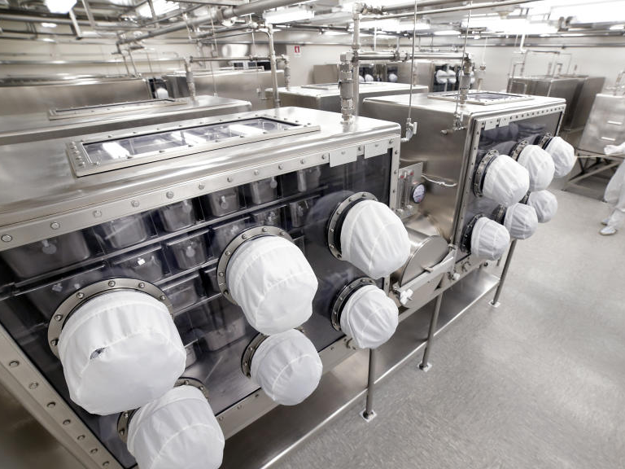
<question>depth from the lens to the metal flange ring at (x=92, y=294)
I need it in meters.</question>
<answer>1.05 m</answer>
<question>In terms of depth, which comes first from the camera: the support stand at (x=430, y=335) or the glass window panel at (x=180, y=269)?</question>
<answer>the glass window panel</answer>
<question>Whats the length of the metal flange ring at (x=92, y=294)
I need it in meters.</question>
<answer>0.29 m</answer>
